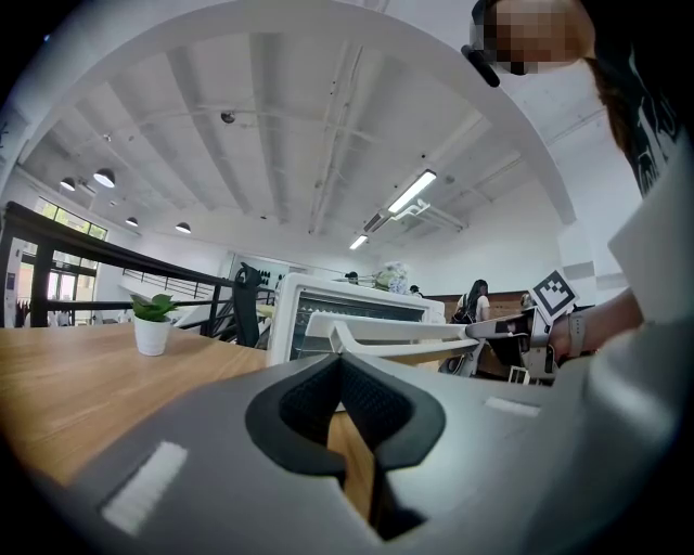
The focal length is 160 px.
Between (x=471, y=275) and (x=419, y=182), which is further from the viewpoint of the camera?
(x=471, y=275)

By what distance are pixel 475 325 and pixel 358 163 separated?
3332 millimetres

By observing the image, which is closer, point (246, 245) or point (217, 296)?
point (217, 296)

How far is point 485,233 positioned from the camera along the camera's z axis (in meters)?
2.435

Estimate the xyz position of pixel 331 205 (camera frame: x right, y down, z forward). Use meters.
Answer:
(-0.290, -1.902, 4.325)

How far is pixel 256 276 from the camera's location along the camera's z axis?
4.041 feet

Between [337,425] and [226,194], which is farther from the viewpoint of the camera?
[226,194]

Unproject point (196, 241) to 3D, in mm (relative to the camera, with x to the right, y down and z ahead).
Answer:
(-5375, -1213, 4829)

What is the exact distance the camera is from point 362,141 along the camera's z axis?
225.9 centimetres

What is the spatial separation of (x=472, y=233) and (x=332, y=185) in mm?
3111

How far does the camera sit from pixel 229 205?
502.6 cm

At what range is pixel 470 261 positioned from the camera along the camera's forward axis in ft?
8.934

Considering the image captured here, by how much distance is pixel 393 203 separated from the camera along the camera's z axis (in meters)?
2.850

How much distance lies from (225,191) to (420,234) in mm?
6078

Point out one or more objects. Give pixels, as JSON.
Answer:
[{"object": "open door", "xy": [396, 332]}]

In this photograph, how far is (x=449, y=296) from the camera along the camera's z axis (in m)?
3.089

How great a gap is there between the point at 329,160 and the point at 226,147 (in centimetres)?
251.8

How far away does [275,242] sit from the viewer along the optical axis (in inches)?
223.67
